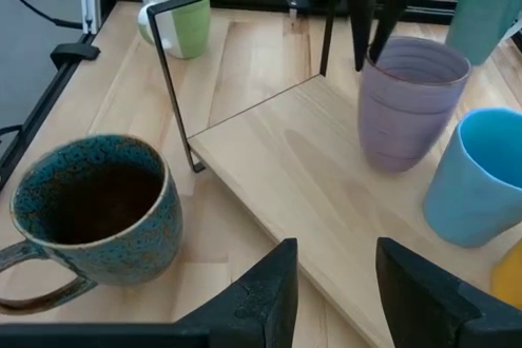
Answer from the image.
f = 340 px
1. In the camera image, if the gripper moves a little to the left, is it moving away from or toward the lilac mug at x=410, y=100?
A) away from
B) toward
A)
2. If the arm picks up objects in order from the left of the image to the right, which does it grab first, the dark mug at x=90, y=211 or the lilac mug at x=410, y=100?
A) the dark mug
B) the lilac mug
A)
